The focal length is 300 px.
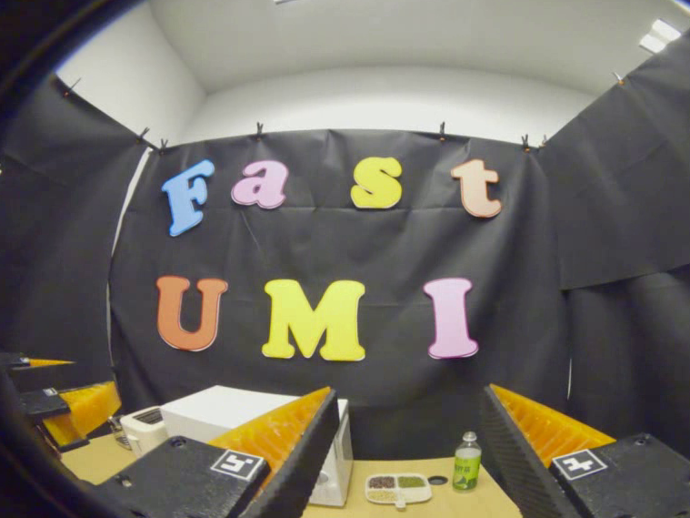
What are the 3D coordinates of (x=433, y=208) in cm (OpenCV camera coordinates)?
(31.2, -21.3, 100.9)

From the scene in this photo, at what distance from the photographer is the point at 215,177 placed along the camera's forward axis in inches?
45.03

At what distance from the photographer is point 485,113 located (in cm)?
154.9

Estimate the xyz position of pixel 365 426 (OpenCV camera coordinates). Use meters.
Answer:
(0.042, 0.612, 0.804)

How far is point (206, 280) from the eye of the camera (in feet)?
3.31

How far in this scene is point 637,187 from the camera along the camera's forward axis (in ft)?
1.61

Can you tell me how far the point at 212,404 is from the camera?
0.61 m

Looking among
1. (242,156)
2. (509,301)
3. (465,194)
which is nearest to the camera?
(509,301)

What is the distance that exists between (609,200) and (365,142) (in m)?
0.96

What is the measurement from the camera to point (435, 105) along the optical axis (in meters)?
1.60

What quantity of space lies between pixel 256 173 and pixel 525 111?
6.061 ft

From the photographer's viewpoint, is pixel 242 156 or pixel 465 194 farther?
pixel 242 156

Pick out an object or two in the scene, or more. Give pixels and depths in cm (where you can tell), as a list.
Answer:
- microwave (217, 409): 57.9 cm
- toaster-like appliance (139, 426)
- divided snack tray (398, 487): 49.1 cm
- small green bottle (465, 472): 42.9 cm

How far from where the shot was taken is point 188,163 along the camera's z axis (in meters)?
1.18

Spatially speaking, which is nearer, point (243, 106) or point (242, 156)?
point (242, 156)

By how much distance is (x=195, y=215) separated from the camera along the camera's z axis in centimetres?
109.0

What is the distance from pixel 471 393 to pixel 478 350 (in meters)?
0.17

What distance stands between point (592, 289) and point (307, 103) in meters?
1.97
